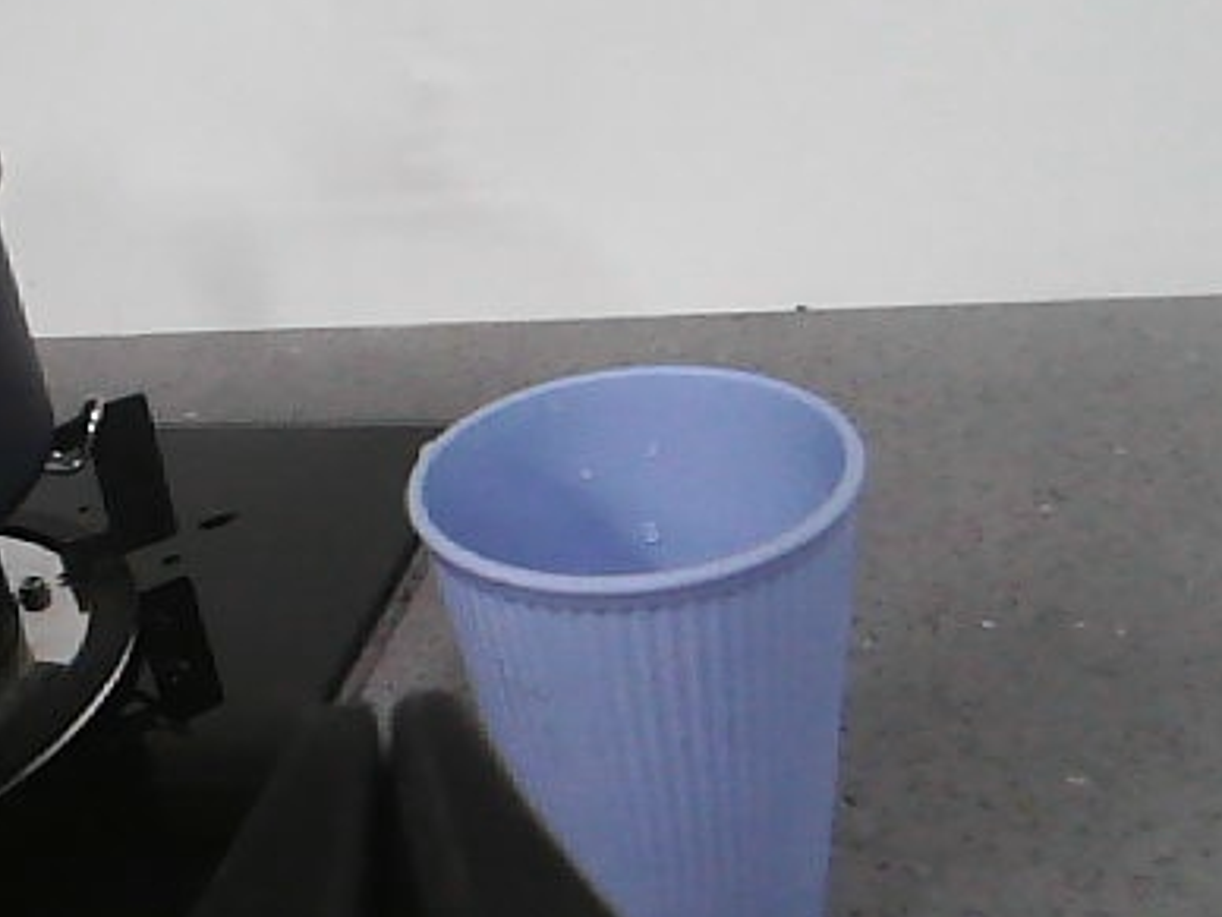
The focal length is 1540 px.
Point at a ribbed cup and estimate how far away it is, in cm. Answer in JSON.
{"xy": [640, 530], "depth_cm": 32.5}
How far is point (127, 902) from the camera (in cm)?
35.2
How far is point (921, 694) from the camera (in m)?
0.37
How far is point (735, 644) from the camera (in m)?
0.25
